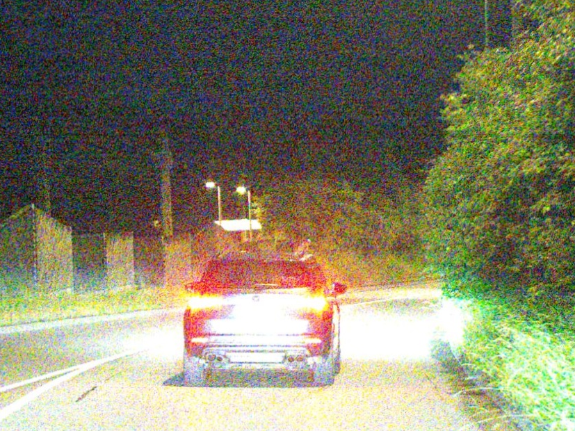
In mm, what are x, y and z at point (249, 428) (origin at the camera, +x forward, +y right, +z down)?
(22026, -349, 1960)

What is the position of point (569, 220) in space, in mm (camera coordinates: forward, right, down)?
(24256, 2853, 46)

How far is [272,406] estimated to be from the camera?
2520 cm

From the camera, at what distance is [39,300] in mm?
52826

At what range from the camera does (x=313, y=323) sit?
27.1 meters

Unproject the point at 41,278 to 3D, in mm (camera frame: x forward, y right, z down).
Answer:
(54493, -5646, 1431)

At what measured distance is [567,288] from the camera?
73.8ft

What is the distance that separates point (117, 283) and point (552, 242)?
39345mm

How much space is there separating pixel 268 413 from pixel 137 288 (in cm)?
4144

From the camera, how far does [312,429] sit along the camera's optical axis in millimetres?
21956

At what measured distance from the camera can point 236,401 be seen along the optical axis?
25.8m

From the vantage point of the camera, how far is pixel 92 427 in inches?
865

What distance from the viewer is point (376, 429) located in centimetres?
2201

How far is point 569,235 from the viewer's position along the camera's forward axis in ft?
78.8
